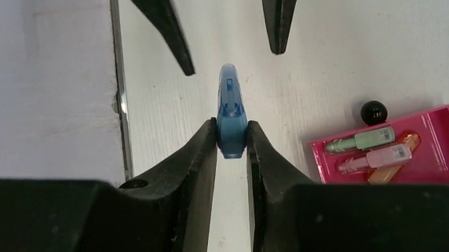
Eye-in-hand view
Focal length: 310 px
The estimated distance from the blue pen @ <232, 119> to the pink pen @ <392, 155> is 29.0 cm.
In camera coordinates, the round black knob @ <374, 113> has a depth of 35.9 cm.
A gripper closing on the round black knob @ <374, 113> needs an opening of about 3.0 cm.
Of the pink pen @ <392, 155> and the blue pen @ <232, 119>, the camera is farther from the pink pen.
